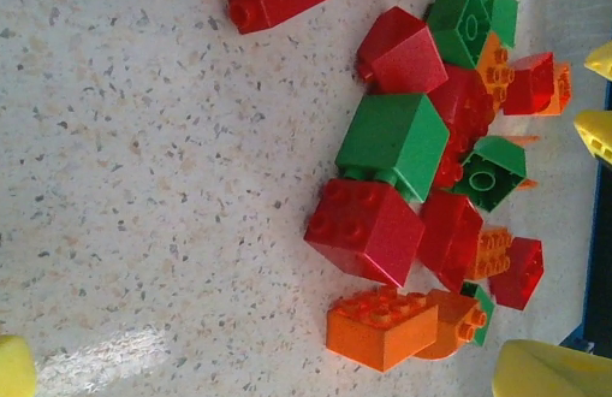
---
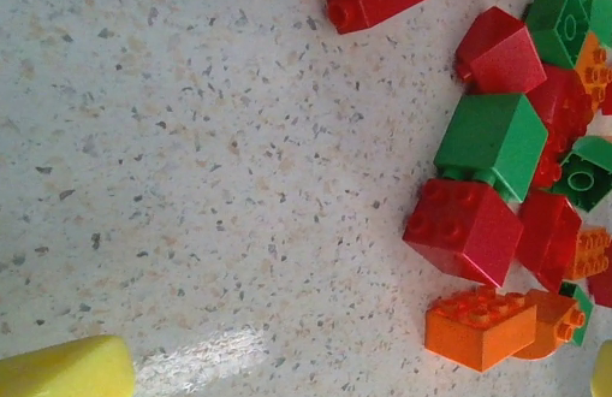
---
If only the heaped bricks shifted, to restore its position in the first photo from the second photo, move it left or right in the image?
Left.
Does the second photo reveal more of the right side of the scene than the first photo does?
No.
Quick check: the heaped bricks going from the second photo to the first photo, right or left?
Left.
